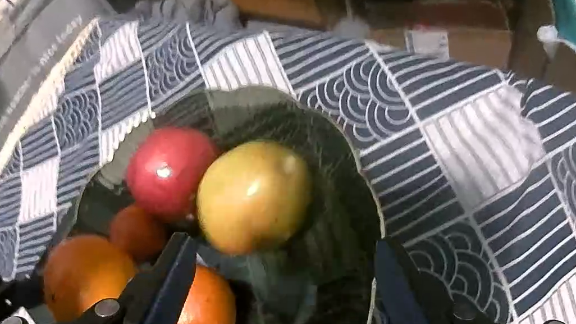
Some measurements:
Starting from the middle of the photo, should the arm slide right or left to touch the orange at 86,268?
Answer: Left.
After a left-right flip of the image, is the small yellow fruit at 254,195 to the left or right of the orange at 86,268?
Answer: Left.
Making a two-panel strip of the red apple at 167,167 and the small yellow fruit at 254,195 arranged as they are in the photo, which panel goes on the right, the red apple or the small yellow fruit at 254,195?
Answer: The small yellow fruit.
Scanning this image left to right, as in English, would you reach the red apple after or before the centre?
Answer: Before.
